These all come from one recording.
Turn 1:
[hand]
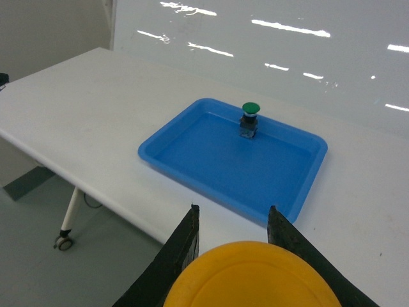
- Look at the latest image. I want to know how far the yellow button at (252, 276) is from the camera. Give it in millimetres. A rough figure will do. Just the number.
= 61
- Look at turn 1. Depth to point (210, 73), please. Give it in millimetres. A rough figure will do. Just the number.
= 794
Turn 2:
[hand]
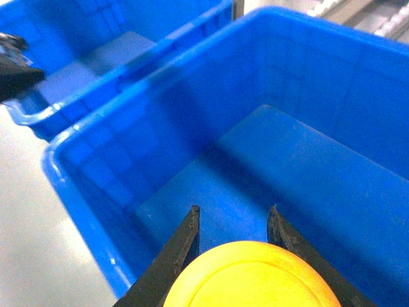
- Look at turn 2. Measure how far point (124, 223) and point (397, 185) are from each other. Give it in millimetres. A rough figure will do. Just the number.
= 350
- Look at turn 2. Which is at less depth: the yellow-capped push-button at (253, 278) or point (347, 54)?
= yellow-capped push-button at (253, 278)
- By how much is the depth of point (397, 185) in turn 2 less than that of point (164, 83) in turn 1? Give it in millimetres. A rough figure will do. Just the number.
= 447
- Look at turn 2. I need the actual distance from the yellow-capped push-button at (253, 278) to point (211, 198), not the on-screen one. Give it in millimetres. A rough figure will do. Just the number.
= 304
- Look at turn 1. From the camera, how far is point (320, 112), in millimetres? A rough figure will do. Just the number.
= 662
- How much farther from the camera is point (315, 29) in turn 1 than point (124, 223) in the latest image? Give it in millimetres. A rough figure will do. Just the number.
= 305
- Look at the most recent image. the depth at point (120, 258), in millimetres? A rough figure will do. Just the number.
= 169
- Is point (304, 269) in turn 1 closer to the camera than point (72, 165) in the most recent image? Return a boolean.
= true
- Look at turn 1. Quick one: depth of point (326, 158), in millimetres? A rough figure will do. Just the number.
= 533
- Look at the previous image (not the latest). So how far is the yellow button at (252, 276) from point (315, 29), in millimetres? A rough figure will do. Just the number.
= 703
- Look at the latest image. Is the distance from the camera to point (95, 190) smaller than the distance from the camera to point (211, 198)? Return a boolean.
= true
